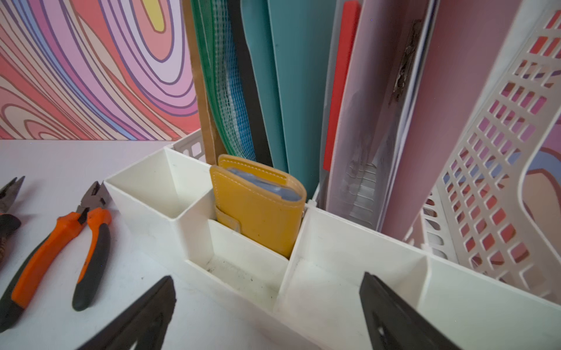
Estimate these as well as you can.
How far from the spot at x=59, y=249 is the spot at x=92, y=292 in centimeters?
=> I get 7.6 centimetres.
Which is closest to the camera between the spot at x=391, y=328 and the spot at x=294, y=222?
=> The spot at x=391, y=328 sits closer.
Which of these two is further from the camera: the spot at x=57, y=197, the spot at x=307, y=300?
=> It's the spot at x=57, y=197.
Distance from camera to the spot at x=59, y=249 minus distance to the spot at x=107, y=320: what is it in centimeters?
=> It's 4.1 centimetres farther away.
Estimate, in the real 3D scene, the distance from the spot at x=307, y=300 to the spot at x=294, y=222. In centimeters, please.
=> roughly 7.4 centimetres
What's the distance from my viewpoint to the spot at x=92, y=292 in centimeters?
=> The camera is 17.0 centimetres from the spot at x=92, y=292.
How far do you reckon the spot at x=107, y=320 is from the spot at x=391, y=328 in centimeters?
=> I get 20.9 centimetres.
